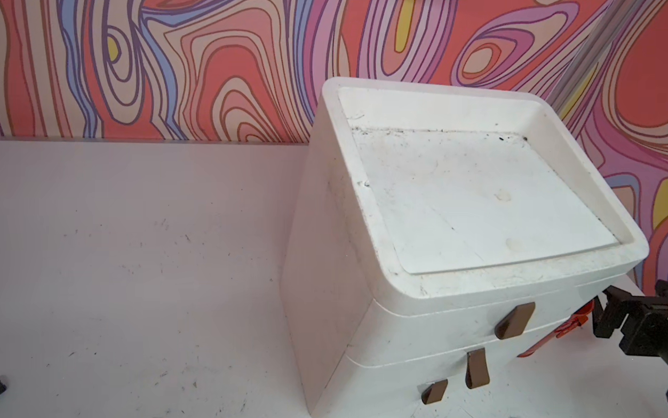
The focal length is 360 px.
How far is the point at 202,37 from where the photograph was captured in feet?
1.922

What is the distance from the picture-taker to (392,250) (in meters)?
0.230

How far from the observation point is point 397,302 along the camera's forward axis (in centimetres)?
22.1

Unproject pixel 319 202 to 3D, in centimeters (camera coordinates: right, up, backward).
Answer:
(-1.3, 0.4, -31.5)

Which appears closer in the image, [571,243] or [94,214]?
[571,243]

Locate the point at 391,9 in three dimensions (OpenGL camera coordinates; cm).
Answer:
(10.1, 32.2, -65.8)

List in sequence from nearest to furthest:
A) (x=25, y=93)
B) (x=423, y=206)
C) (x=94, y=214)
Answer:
(x=423, y=206) < (x=94, y=214) < (x=25, y=93)

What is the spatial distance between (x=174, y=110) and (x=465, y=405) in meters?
0.627

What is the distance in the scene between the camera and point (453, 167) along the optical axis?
13.39 inches

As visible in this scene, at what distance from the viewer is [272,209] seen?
1.930 ft

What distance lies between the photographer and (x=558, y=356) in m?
0.521

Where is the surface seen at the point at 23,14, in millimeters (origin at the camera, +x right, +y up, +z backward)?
(-415, 240, -499)

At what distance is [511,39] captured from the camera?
77.0cm

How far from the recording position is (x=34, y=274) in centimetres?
42.1

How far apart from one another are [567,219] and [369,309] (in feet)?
0.714

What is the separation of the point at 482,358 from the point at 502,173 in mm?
168

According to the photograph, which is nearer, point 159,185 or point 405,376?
point 405,376

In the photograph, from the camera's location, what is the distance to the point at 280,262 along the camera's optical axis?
51.8 centimetres

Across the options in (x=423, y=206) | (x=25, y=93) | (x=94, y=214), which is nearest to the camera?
(x=423, y=206)

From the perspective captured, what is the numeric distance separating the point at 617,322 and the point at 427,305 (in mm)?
378

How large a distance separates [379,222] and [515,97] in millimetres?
254

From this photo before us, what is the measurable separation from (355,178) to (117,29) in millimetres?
489

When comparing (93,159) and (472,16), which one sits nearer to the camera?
(93,159)
